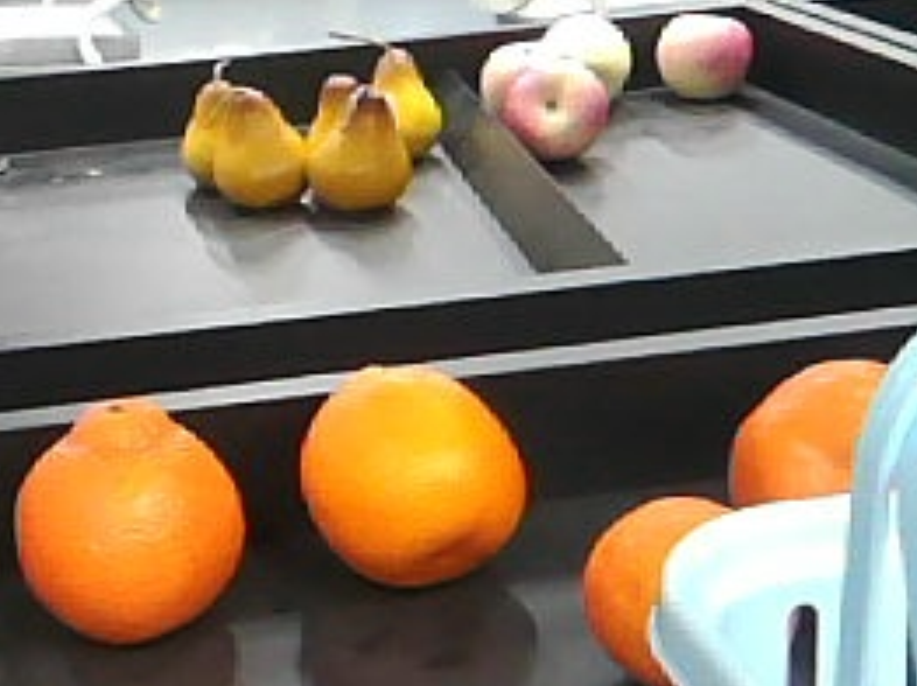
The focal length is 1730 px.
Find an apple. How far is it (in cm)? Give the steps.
Pixel: (705, 47)
Opposite edges: (655, 50), (752, 64)
Apparent size = √((752 − 655)² + (64 − 50)²) = 98 px
Physical size ≈ 8.2 cm
Distance from the camera = focal length × physical size ÷ apparent size = 1730 × 8.2 ÷ 98 = 144.8 cm
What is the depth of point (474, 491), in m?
0.71
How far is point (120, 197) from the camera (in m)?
1.36
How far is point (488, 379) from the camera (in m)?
0.79
